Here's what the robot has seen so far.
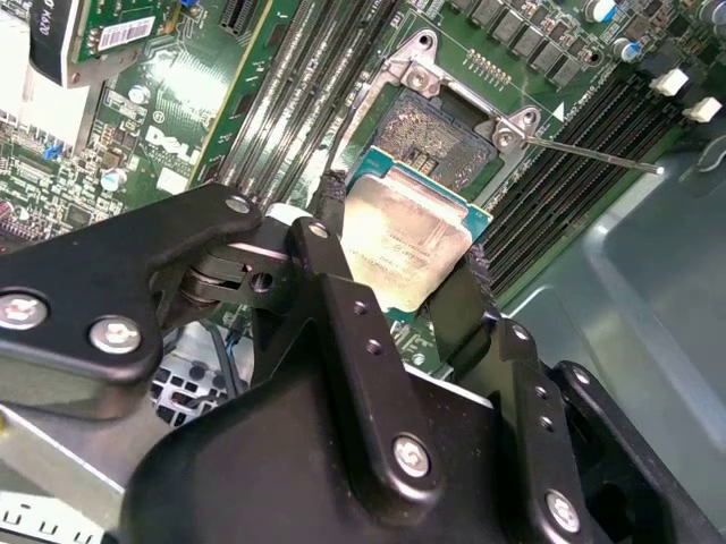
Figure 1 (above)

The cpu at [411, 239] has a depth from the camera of 6 inches.
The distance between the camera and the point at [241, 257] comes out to 4 inches.
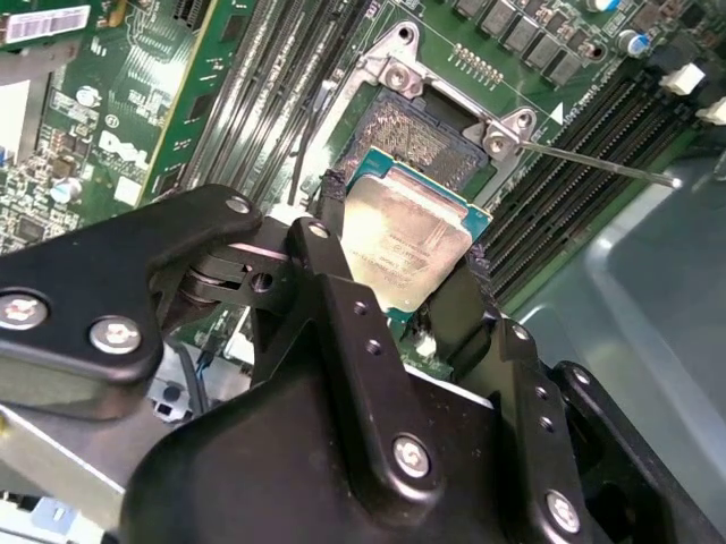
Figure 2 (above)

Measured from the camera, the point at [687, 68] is 6 inches away.
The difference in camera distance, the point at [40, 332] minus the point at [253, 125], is -5 inches.
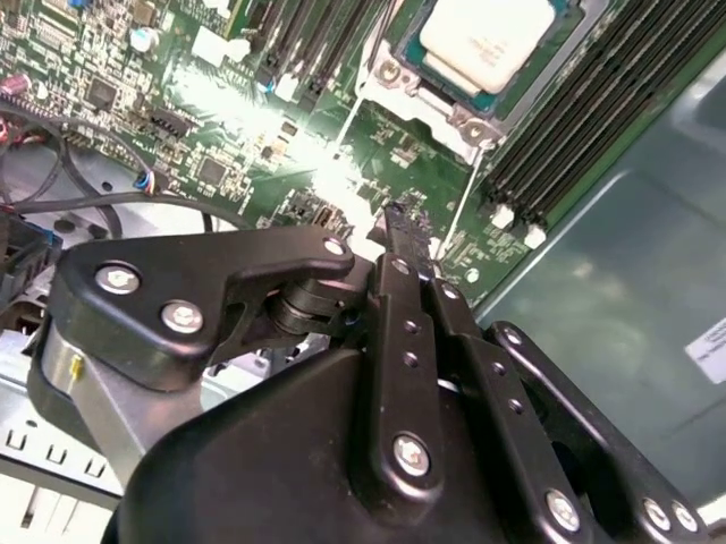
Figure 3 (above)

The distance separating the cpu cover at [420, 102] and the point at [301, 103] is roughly 2 inches.
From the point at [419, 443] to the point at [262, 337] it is 2 inches.
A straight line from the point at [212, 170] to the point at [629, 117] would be 8 inches long.
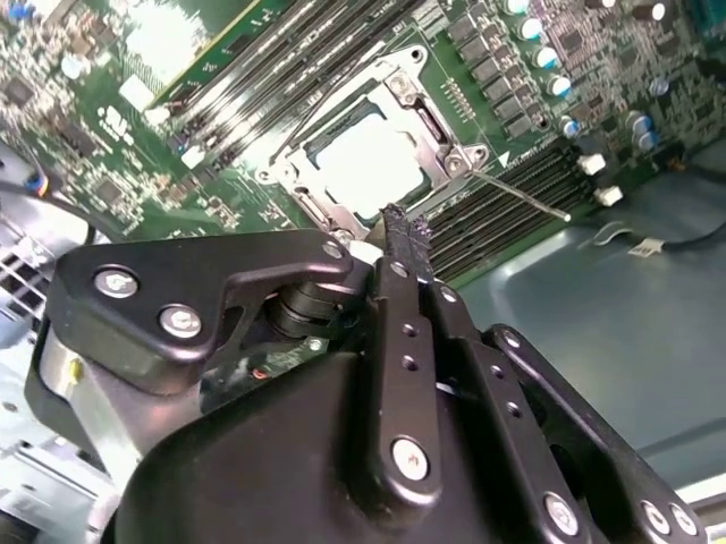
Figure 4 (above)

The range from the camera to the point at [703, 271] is 7 inches.
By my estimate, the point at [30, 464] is 9 inches from the camera.
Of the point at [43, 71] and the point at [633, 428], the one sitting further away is the point at [43, 71].
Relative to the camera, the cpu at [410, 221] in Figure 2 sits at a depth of 5 inches.
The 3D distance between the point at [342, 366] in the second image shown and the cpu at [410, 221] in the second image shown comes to 3 inches.
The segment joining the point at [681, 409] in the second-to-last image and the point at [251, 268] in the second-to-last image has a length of 5 inches.
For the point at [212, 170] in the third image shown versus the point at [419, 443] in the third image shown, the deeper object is the point at [212, 170] in the third image shown.
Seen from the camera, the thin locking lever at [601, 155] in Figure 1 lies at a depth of 8 inches.
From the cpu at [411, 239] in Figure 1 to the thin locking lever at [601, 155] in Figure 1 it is 4 inches.
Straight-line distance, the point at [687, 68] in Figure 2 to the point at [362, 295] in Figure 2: 6 inches.
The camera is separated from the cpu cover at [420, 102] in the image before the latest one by 8 inches.
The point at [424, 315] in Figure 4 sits 5 inches from the camera.
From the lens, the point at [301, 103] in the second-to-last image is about 7 inches away.
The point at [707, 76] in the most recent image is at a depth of 8 inches.
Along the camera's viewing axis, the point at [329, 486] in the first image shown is 2 inches out.
